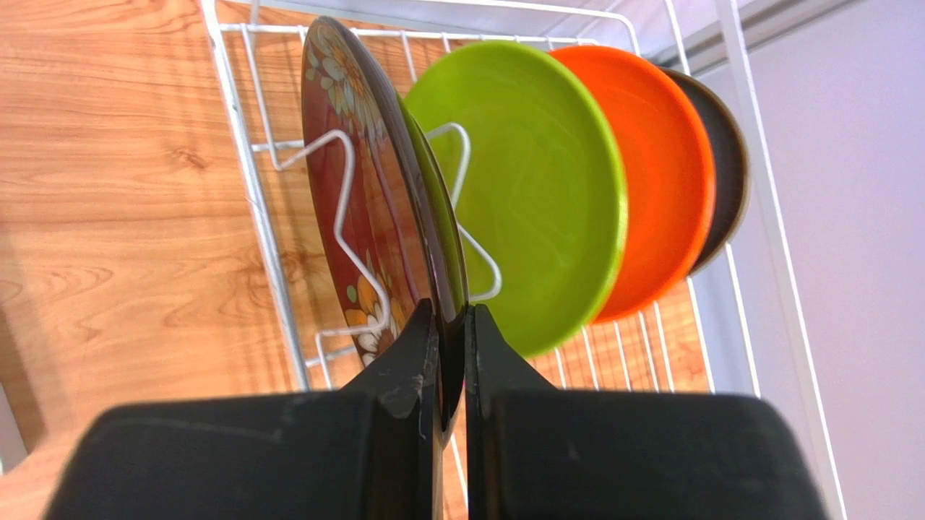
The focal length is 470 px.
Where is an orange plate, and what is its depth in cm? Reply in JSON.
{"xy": [660, 132], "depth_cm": 21.8}
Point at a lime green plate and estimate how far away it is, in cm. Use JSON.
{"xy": [540, 210], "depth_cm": 20.0}
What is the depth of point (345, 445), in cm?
3.4
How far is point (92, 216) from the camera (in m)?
0.212
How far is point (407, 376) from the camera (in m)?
0.086
